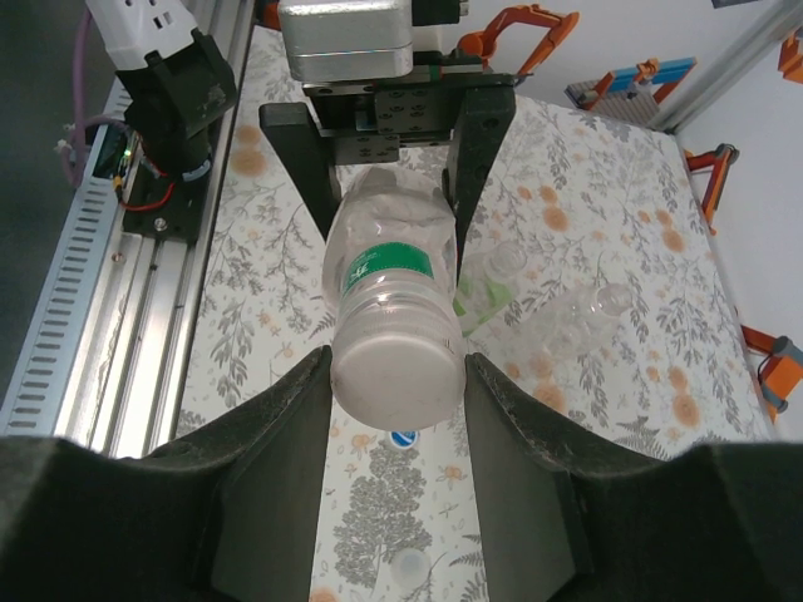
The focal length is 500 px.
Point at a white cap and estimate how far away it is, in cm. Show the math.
Location: (399, 354)
Endpoints: (331, 367), (463, 367)
Size in the image = 463 - 331 = 132 px
Physical size: about 3.7 cm
Distance = focal length * physical size / size in the image = 500 * 3.7 / 132 = 14.0 cm
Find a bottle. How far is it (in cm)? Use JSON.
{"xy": [389, 281], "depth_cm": 15.6}
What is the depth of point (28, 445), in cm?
3.4
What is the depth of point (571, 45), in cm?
77.0
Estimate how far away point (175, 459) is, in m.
0.067
